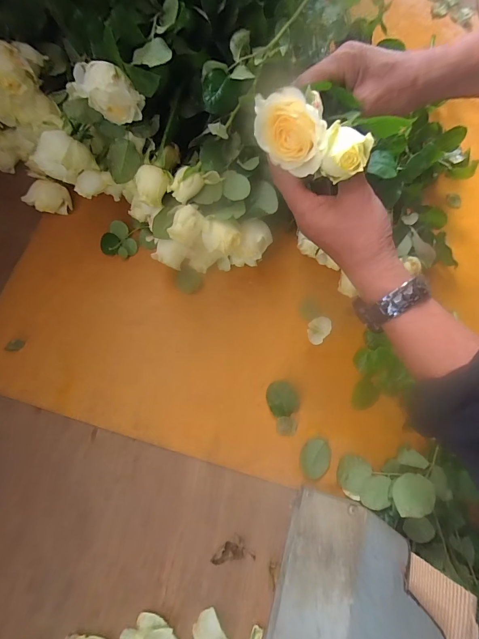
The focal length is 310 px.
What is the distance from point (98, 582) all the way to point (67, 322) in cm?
32.4

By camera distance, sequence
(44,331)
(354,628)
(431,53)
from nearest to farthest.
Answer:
(431,53)
(354,628)
(44,331)

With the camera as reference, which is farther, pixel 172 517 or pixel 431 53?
pixel 172 517

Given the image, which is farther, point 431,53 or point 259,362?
point 259,362

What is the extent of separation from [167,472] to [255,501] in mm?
119

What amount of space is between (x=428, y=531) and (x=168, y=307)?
414 mm

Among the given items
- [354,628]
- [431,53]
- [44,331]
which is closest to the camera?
[431,53]

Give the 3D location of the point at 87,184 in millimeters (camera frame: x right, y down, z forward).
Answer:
(-191, -170, 396)

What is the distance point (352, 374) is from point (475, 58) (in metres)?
0.352

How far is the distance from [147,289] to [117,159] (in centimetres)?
17.0

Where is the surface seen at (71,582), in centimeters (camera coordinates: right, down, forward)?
(-19.8, 30.9, 36.9)

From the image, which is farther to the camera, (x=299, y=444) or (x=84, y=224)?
(x=84, y=224)

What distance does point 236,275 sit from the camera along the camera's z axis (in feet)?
1.541

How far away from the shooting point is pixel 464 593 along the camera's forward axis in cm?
23.1

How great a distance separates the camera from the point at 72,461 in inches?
16.02

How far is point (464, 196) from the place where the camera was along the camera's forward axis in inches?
20.60

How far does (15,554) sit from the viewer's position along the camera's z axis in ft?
1.237

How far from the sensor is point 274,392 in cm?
43.0

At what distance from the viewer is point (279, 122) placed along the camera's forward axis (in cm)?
25.0

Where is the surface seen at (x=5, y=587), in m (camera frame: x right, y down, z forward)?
(-0.275, 0.314, 0.368)

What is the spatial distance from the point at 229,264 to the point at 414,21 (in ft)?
2.068

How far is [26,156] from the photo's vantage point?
1.577 feet

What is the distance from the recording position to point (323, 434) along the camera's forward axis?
42.0 cm
